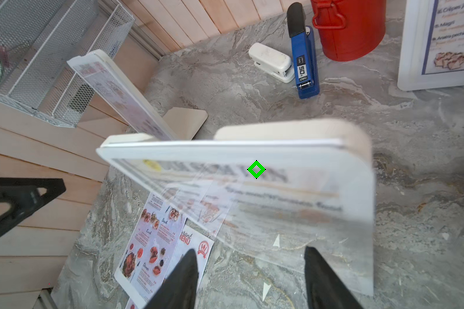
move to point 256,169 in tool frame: 1 millimeter right, then 45 millimeters up, then 5 millimeters forward.
